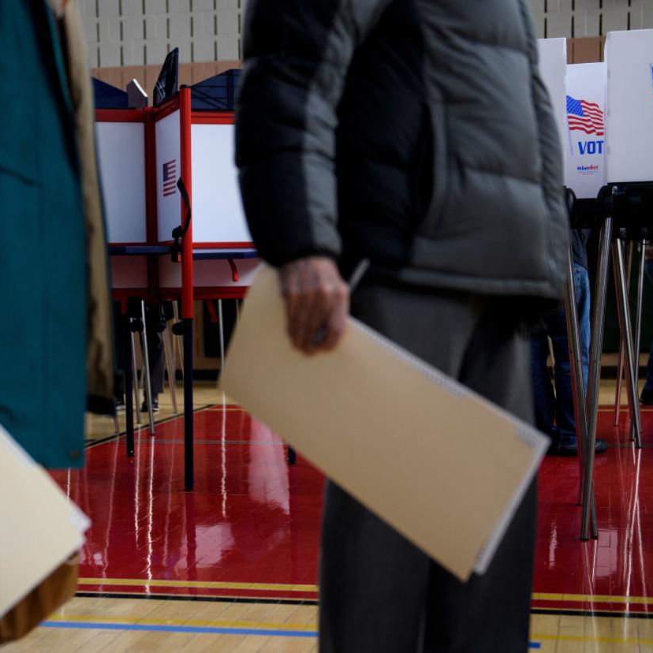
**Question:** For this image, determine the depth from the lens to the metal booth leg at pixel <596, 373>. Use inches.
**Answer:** The camera is 156.3 inches from the metal booth leg at pixel <596, 373>.

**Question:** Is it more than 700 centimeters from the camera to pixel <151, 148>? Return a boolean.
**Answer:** false

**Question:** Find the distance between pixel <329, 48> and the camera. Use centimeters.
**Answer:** Depth: 243.9 centimeters.

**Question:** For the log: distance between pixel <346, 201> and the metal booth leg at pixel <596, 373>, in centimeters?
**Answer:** My estimate is 167.8 centimeters.

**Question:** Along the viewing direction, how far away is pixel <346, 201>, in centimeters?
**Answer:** Roughly 251.4 centimeters.

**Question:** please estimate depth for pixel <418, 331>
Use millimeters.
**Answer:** It's about 2516 millimeters away.

